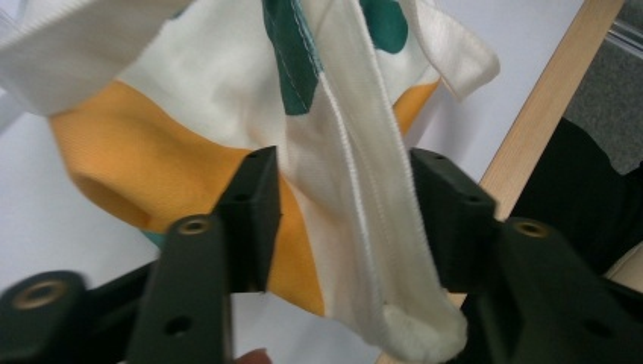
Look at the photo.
How far does the spot at pixel <428, 196> lie from the point of view of this shot in cm? Just the number.
9.4
Give me the depth of the spot at pixel <624, 200>. Measure in cm. Just the number.
33.1
What's the depth of the spot at pixel <337, 338> in this frame in cm? Just the number.
18.3
Please tell me the depth of the spot at pixel <88, 231> as seen from the camera. Measure in cm. Just the number.
19.1
